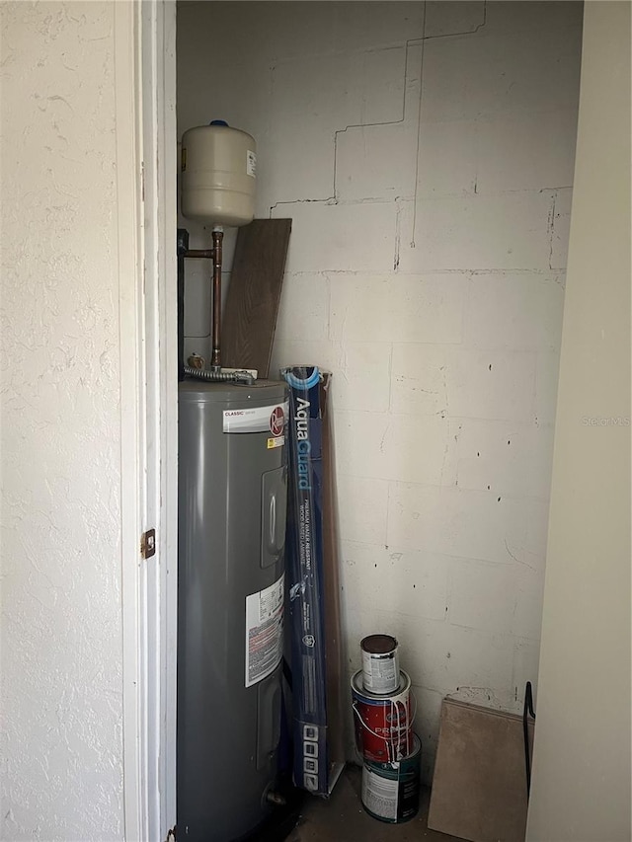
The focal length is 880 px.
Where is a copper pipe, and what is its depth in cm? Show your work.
Position in the image: (216, 299)
Edges: (216, 367), (217, 231)
Span in the image = √((217 − 216)² + (367 − 231)²) = 136 px
Actual span ≈ 37.1 cm
Depth = focal length × actual span ÷ span in the image = 880 × 37.1 ÷ 136 = 240.1 cm
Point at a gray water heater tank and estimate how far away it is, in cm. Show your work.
Position in the image: (228, 605)
Edges: (224, 838), (232, 384)
Span in the image = √((232 − 224)² + (838 − 384)²) = 454 px
Actual span ≈ 111.3 cm
Depth = focal length × actual span ÷ span in the image = 880 × 111.3 ÷ 454 = 215.7 cm
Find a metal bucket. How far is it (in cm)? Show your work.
Position in the image: (393, 787)
Edges: (378, 818), (417, 736)
Span in the image = √((417 − 378)² + (818 − 736)²) = 91 px
Actual span ≈ 24.6 cm
Depth = focal length × actual span ÷ span in the image = 880 × 24.6 ÷ 91 = 237.9 cm
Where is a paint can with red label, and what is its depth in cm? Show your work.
Position in the image: (383, 721)
Edges: (360, 670), (388, 761)
Span in the image = √((388 − 360)² + (761 − 670)²) = 95 px
Actual span ≈ 25.7 cm
Depth = focal length × actual span ÷ span in the image = 880 × 25.7 ÷ 95 = 238.1 cm
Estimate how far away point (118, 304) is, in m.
1.778
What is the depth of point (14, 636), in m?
1.969
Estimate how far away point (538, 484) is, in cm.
233.1
